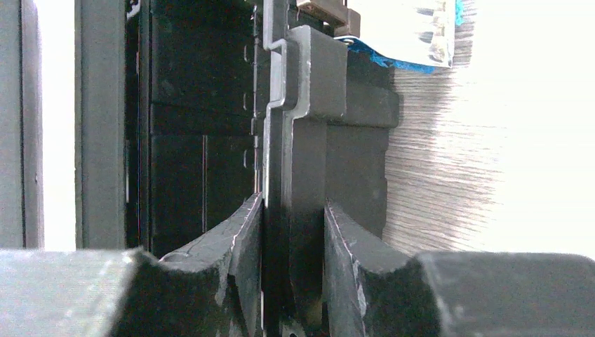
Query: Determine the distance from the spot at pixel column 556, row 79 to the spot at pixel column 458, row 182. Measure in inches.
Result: 2.7 inches.
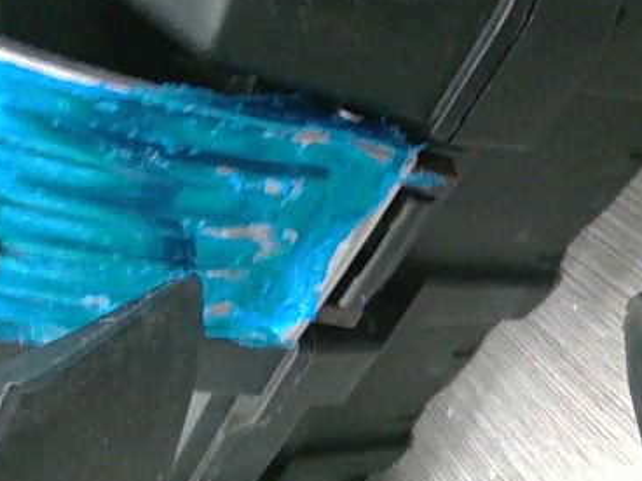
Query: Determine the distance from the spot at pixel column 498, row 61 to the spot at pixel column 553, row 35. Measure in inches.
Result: 0.4 inches.
